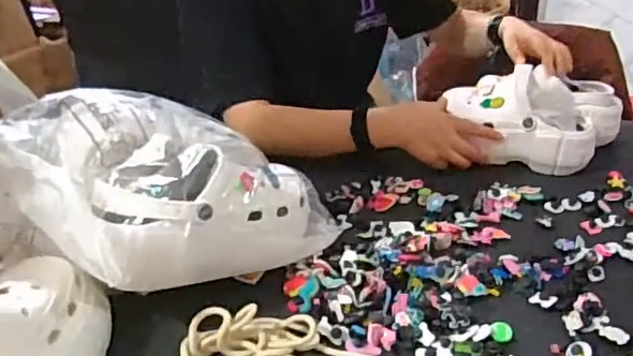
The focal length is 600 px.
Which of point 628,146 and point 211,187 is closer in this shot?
point 211,187

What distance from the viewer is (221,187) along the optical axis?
635mm

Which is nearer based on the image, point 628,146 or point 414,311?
point 414,311

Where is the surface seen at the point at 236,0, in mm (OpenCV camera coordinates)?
(-126, -297, 1104)

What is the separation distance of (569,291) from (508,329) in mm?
108

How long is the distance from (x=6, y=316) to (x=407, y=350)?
13.14 inches

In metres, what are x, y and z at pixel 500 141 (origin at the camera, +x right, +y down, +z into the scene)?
(0.279, -0.057, 0.889)

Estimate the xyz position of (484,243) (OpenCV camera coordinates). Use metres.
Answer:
(0.206, 0.080, 0.713)

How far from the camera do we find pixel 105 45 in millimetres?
2341

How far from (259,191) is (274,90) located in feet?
1.83

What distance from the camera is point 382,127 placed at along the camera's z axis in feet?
2.84

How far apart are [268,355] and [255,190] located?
0.580 ft

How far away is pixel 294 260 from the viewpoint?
70.1 centimetres

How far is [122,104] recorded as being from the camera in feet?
2.25

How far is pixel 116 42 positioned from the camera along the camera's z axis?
2338mm

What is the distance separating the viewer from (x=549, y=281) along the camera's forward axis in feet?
2.13

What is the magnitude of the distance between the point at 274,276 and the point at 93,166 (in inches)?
8.37

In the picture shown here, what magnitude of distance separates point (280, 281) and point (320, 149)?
0.940ft

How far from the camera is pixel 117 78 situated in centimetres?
238.2

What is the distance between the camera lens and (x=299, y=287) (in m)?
0.66
